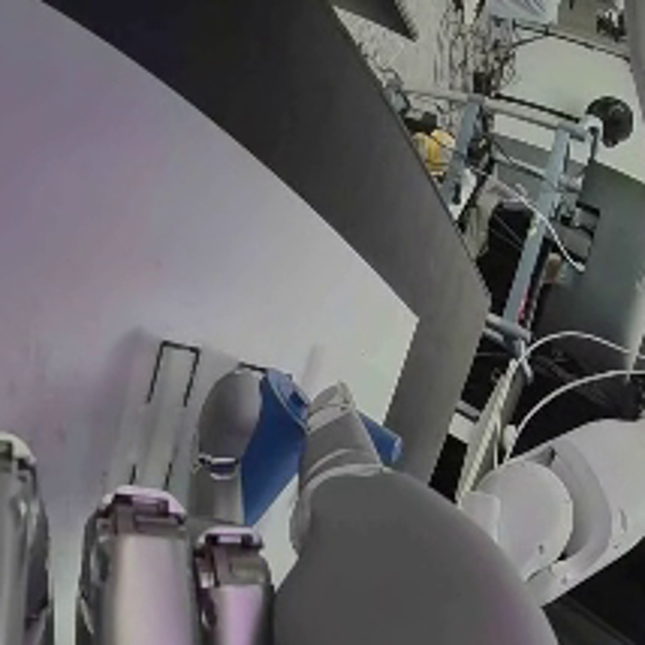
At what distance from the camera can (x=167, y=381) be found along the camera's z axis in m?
0.146

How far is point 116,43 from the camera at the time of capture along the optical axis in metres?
0.104

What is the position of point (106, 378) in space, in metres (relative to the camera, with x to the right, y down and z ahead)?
(-0.072, 0.012, 0.124)

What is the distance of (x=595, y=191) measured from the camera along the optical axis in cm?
135.5

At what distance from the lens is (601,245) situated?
132.6 cm

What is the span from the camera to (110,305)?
12.0cm

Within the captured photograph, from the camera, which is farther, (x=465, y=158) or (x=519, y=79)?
(x=519, y=79)

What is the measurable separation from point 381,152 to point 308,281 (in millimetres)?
89

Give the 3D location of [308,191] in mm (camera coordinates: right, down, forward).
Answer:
(-6, -51, 198)

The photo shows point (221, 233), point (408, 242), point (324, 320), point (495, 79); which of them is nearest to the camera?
point (221, 233)

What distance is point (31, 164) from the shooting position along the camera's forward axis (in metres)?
0.091

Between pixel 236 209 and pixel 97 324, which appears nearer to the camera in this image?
pixel 97 324

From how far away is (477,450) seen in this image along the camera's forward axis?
1456 mm

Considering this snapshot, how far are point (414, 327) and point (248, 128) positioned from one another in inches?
9.59

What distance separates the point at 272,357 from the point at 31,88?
0.138 meters

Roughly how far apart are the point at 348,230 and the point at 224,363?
0.103m

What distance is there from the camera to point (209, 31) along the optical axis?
0.430 ft
